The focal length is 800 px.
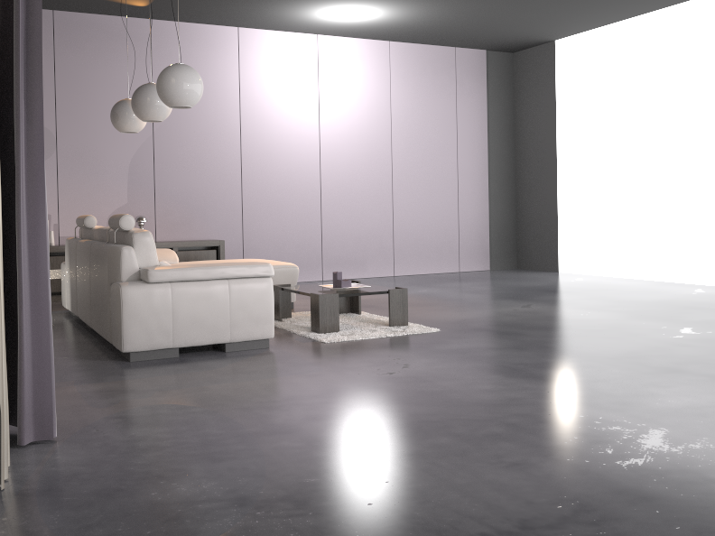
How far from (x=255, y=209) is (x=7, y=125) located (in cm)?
603

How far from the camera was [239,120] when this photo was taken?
9.20 meters

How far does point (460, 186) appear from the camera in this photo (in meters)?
10.6

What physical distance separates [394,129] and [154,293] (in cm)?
600

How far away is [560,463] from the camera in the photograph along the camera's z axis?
2.67 meters

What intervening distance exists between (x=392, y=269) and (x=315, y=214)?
4.18 feet

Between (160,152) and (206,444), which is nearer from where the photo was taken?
(206,444)

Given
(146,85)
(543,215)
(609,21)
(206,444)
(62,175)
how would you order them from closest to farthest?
1. (206,444)
2. (146,85)
3. (62,175)
4. (609,21)
5. (543,215)

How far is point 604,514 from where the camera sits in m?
2.22

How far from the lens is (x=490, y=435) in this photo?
301 centimetres

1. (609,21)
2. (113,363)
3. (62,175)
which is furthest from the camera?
(609,21)

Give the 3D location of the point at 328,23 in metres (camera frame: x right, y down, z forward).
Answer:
(-0.34, -2.80, 9.04)

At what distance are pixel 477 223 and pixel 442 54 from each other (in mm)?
2294

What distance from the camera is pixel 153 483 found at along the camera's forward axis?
8.46 feet

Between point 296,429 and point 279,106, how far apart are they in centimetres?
678

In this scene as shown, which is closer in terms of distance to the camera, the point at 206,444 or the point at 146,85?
the point at 206,444

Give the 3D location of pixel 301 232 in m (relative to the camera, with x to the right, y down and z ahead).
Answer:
(-0.68, -0.43, 9.63)

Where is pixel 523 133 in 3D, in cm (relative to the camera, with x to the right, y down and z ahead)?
(227, -185, 1084)

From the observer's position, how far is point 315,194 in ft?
31.8

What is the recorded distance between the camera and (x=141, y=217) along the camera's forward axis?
28.0 feet

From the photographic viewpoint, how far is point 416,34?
9.68m

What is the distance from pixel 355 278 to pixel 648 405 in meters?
6.73

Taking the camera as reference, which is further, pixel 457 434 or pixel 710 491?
pixel 457 434
